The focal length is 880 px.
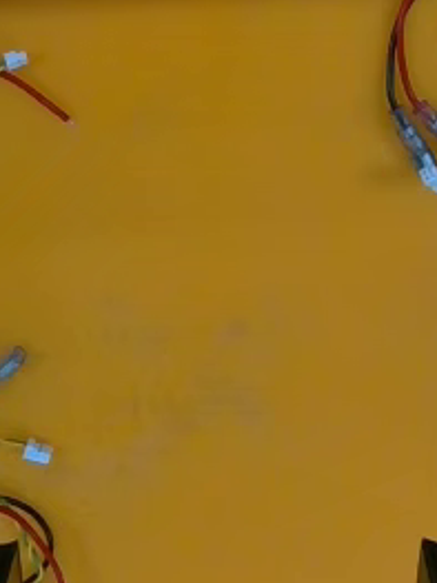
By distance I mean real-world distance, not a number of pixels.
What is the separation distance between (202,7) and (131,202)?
0.059 m

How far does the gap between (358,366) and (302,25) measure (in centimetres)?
10.7

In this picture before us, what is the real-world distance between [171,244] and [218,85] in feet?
0.161

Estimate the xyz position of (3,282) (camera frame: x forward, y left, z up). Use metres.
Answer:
(0.260, 0.063, 0.003)

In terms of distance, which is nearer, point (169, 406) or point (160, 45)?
point (160, 45)

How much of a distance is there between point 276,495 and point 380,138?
122 mm

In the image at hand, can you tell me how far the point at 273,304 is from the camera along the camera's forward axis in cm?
26.5

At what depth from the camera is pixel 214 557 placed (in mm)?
306

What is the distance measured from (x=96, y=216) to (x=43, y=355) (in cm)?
4.8

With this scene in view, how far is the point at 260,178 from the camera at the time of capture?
0.248m

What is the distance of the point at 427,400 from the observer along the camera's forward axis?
0.923ft

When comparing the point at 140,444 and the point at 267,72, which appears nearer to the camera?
the point at 267,72

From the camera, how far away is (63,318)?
0.265 m

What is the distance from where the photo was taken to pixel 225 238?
0.255 meters

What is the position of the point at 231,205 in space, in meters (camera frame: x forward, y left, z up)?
(0.251, -0.004, 0.025)

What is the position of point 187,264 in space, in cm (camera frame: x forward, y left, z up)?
(25.9, 0.9, 0.8)

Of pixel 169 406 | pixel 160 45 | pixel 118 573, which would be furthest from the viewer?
pixel 118 573

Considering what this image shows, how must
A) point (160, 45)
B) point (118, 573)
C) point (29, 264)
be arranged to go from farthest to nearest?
point (118, 573)
point (29, 264)
point (160, 45)

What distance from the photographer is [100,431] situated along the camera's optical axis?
0.929ft

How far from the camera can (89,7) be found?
0.225 metres

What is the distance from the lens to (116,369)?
0.897 feet

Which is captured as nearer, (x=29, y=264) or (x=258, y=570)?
(x=29, y=264)
